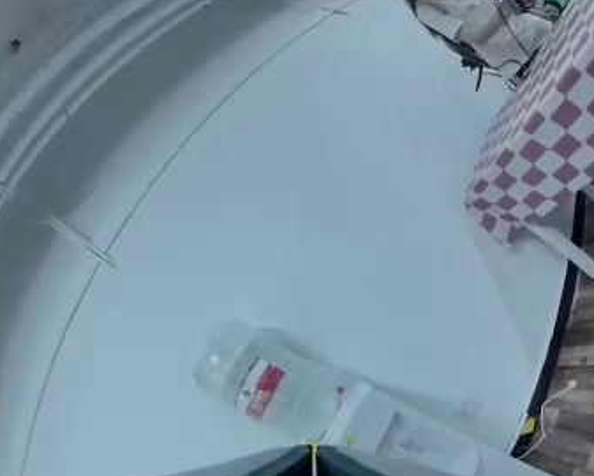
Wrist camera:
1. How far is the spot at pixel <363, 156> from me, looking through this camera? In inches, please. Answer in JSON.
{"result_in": 51.2}
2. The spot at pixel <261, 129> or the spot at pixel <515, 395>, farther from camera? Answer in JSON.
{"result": "spot at pixel <261, 129>"}
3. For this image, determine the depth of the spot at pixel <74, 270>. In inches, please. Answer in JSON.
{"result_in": 48.1}
